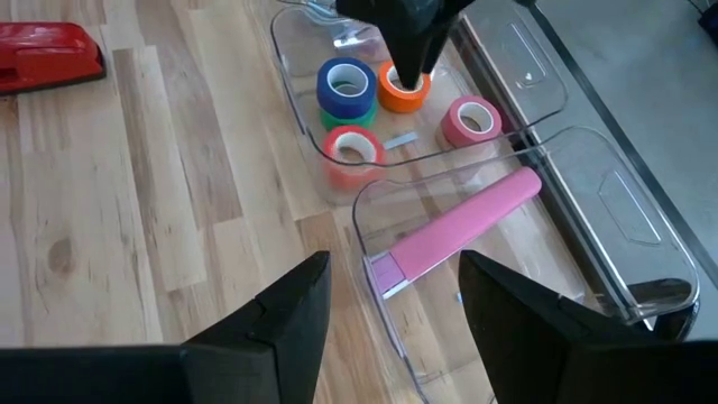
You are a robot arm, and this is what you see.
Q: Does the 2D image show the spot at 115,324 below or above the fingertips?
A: Below.
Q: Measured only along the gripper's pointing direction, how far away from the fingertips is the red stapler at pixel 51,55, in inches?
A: 11 inches.
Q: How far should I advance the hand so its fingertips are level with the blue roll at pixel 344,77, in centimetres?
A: 32 centimetres.
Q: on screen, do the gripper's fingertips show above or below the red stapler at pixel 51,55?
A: Below.
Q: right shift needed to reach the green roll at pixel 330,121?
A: No.
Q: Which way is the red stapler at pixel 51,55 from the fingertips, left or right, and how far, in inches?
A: 12 inches to the left.
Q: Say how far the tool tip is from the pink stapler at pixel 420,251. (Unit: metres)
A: 0.20 metres.
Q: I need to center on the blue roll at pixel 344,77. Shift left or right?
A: Left.
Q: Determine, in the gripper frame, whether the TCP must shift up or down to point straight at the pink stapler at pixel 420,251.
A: Down.
